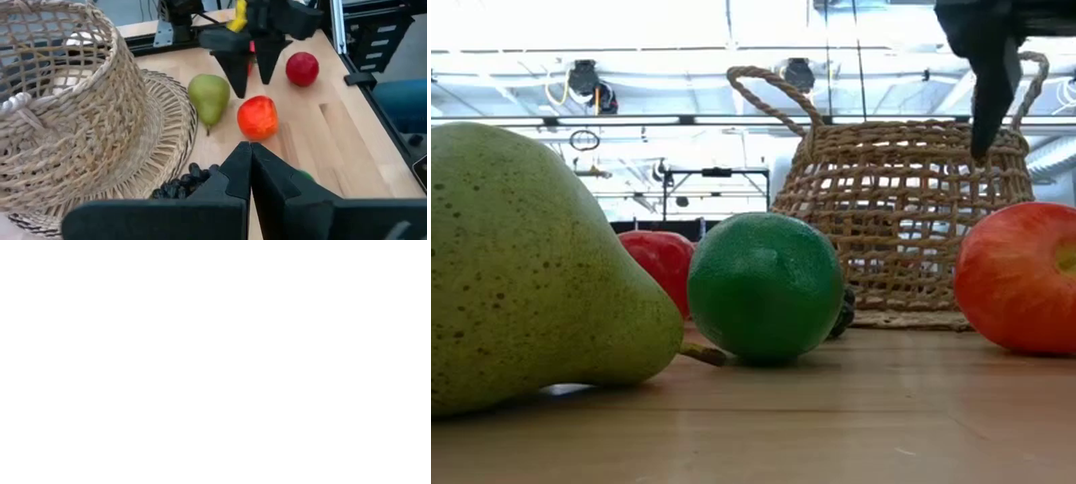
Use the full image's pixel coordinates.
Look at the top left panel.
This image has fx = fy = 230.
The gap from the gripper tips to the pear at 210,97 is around thirty-one centimetres.
